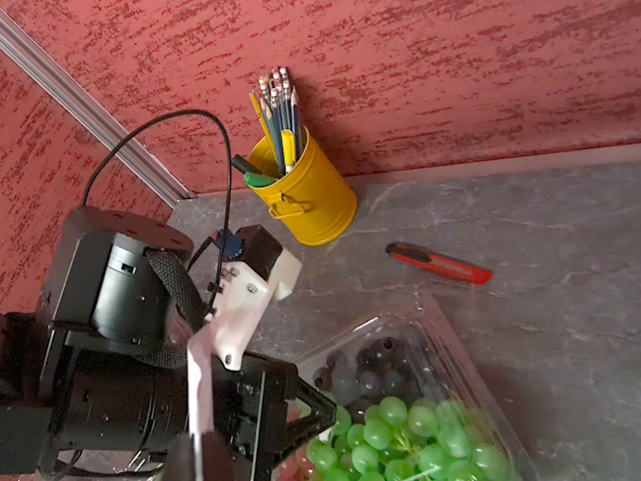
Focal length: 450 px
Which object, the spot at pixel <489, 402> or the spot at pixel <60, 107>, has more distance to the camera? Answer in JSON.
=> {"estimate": "spot at pixel <60, 107>"}
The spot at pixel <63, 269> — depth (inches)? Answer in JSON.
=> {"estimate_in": 8.1}
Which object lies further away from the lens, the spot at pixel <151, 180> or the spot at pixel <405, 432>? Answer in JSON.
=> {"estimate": "spot at pixel <151, 180>"}
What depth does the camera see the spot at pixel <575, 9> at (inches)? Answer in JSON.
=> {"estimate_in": 15.7}
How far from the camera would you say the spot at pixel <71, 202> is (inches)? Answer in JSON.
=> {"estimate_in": 27.3}
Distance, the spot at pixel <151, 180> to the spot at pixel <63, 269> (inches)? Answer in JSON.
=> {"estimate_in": 25.3}
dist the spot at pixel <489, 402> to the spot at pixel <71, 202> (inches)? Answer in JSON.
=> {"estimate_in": 25.2}
